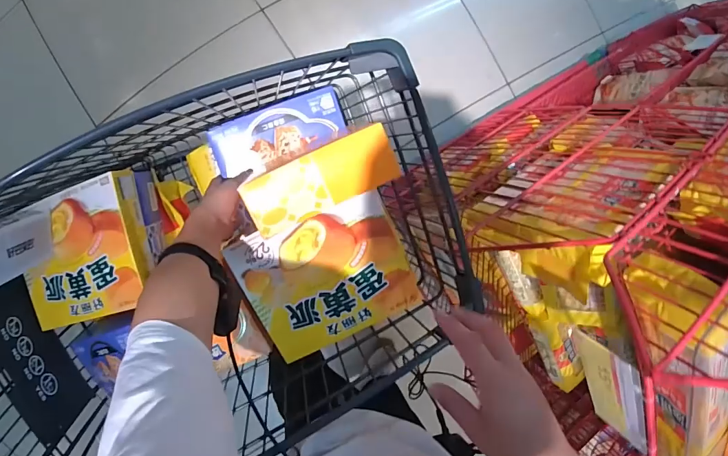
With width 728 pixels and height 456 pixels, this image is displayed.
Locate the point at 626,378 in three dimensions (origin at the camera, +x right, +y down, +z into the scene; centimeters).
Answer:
(23.1, 12.3, 30.0)

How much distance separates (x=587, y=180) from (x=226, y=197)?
547 millimetres

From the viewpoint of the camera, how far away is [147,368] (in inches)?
10.94

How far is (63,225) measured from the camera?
1.739 ft

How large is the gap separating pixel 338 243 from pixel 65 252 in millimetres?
433

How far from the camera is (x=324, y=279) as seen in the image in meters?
0.613

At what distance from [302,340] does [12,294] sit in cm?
50.2

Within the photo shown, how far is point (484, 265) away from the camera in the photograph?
39.42 inches

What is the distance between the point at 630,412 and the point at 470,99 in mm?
1216

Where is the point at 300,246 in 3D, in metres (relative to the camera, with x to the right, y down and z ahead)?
(-0.089, 0.026, 0.594)

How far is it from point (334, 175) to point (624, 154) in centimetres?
48.9

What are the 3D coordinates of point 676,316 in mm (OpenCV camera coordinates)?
(319, 78, 338)

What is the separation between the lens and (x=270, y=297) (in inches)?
23.59

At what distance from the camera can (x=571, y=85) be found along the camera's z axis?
1.239 metres

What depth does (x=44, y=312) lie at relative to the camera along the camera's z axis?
54.8cm

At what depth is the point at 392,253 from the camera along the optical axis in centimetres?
61.9

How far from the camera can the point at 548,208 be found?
0.585m
